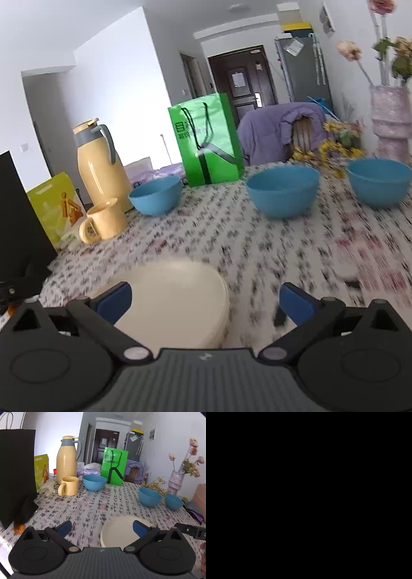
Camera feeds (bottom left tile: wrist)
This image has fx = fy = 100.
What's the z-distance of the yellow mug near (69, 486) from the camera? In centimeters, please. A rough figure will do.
45 cm.
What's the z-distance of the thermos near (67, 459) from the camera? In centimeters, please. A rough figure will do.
51 cm.
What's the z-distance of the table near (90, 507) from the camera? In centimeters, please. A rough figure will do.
41 cm.
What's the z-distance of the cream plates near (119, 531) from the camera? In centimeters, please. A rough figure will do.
30 cm.
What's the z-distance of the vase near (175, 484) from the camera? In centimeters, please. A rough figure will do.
63 cm.
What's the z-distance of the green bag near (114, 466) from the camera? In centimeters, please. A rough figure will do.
67 cm.
